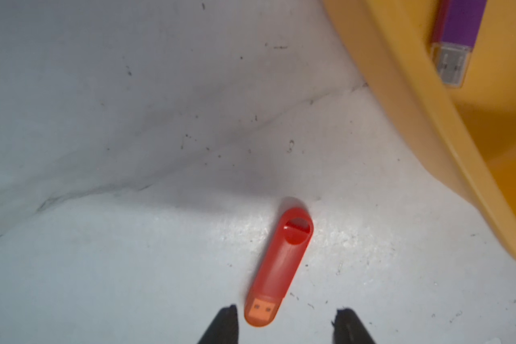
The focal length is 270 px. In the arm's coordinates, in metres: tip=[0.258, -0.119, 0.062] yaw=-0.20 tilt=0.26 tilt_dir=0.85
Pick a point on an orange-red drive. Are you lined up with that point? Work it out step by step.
Orange-red drive: pixel (280, 262)
Where the gripper would land: (281, 260)
Gap right in the picture ~ -0.001 m
Gap up in the picture ~ -0.001 m
Picture right, in the arm's axes = (cos(yaw), sin(yaw)) = (cos(-0.20), sin(-0.20)) = (0.980, -0.199)
Picture up, in the arm's axes = (-sin(yaw), cos(yaw)) = (0.199, 0.980)
Move = gap right * picture right + gap up * picture up = -0.001 * (0.980, -0.199) + (-0.001) * (0.199, 0.980) = (-0.001, -0.001) m
New position = tip + move = (0.258, -0.119) + (-0.001, -0.001) = (0.257, -0.120) m
Length of the move = sqrt((-0.001)**2 + (-0.001)**2) = 0.001 m
Lined up (within 0.02 m)? 0.001 < 0.02, so yes
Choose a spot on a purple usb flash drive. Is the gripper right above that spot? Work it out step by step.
Purple usb flash drive: pixel (463, 2)
Where the gripper would land: (281, 260)
Gap right in the picture ~ 0.072 m
Gap up in the picture ~ 0.105 m
Picture right, in the arm's axes = (cos(yaw), sin(yaw)) = (cos(-0.20), sin(-0.20)) = (0.980, -0.199)
Picture up, in the arm's axes = (-sin(yaw), cos(yaw)) = (0.199, 0.980)
Move = gap right * picture right + gap up * picture up = 0.072 * (0.980, -0.199) + 0.105 * (0.199, 0.980) = (0.091, 0.089) m
New position = tip + move = (0.258, -0.119) + (0.091, 0.089) = (0.349, -0.030) m
Length of the move = sqrt(0.091**2 + 0.089**2) = 0.127 m
Lined up (within 0.02 m)? 0.127 >= 0.02, so no
